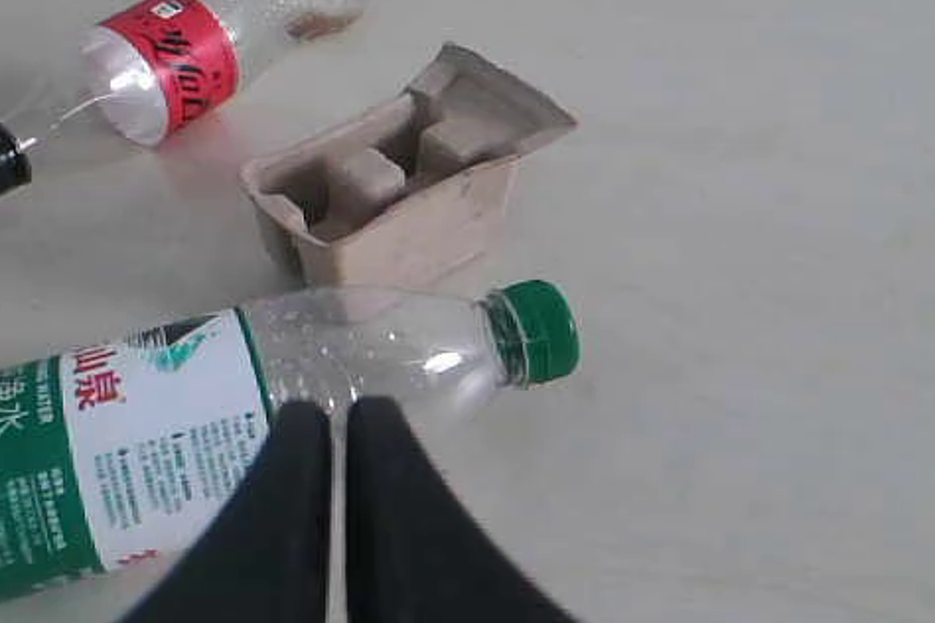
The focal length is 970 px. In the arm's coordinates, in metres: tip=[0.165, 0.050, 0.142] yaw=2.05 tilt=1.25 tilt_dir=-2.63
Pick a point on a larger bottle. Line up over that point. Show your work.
Larger bottle: pixel (113, 448)
Spot straight below the gripper: below the image
Error right in the image ≈ -0.067 m
Error up in the image ≈ 0.089 m
Image right, in the arm's axes = (cos(yaw), sin(yaw)) = (cos(2.05), sin(2.05)) = (-0.461, 0.887)
Image up, in the arm's axes = (-sin(yaw), cos(yaw)) = (-0.887, -0.461)
Move = error right × image right + error up × image up = -0.067 × (-0.461, 0.887) + 0.089 × (-0.887, -0.461) = (-0.048, -0.100) m
New position = tip + move = (0.165, 0.050) + (-0.048, -0.100) = (0.117, -0.050) m
Length of the move = √((-0.048)² + (-0.100)²) = 0.111 m
Lined up before moving (within 0.02 m)? 0.111 ≥ 0.02, so no
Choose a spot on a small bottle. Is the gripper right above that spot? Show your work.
Small bottle: pixel (160, 62)
Spot straight below the gripper: below the image
Error right in the image ≈ -0.089 m
Error up in the image ≈ 0.308 m
Image right, in the arm's axes = (cos(yaw), sin(yaw)) = (cos(2.05), sin(2.05)) = (-0.461, 0.887)
Image up, in the arm's axes = (-sin(yaw), cos(yaw)) = (-0.887, -0.461)
Move = error right × image right + error up × image up = -0.089 × (-0.461, 0.887) + 0.308 × (-0.887, -0.461) = (-0.232, -0.221) m
New position = tip + move = (0.165, 0.050) + (-0.232, -0.221) = (-0.067, -0.171) m
Length of the move = √((-0.232)² + (-0.221)²) = 0.320 m
Lined up (within 0.02 m)? 0.320 ≥ 0.02, so no
